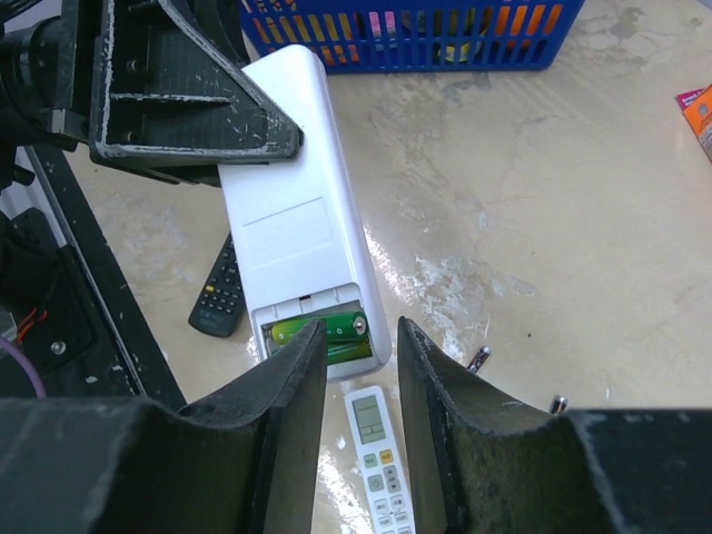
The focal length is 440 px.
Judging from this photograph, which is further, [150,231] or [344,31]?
[150,231]

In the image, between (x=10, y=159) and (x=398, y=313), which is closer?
(x=10, y=159)

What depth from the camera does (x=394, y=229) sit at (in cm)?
44.9

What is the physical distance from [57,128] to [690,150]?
51.8 cm

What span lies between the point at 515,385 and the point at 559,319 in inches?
2.86

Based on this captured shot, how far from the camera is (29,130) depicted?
22.7 centimetres

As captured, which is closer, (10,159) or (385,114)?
(10,159)

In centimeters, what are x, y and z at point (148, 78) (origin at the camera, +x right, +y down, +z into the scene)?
(-9.1, -8.2, 18.1)

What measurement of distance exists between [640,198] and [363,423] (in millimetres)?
340

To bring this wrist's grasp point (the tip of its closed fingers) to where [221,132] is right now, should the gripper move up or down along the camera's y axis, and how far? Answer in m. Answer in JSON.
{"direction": "up", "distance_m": 0.073}

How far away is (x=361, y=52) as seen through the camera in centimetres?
47.7

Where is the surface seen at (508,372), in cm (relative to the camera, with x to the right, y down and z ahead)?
(12.9, 8.8, 39.0)

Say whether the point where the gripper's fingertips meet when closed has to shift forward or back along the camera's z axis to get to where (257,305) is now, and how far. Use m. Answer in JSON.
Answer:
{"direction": "forward", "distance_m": 0.024}

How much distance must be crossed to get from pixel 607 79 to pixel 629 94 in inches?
1.08

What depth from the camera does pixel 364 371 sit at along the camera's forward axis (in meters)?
0.162

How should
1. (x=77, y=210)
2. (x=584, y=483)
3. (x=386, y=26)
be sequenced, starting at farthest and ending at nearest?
(x=77, y=210) → (x=386, y=26) → (x=584, y=483)

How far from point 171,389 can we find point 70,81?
1.090 ft

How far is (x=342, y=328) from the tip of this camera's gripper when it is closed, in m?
0.012

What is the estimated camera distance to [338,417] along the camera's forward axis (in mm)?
398

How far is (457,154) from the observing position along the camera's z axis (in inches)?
18.30

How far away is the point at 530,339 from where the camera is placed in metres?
0.396

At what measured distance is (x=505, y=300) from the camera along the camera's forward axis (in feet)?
1.346

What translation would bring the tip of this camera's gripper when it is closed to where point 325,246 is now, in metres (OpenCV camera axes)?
(-0.013, -0.028, 0.013)

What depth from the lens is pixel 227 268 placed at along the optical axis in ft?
1.434

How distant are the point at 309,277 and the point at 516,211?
0.327m

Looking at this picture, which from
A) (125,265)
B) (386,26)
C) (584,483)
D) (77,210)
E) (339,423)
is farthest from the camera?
(77,210)

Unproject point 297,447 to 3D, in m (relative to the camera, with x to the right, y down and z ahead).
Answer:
(-0.013, 0.034, 0.086)
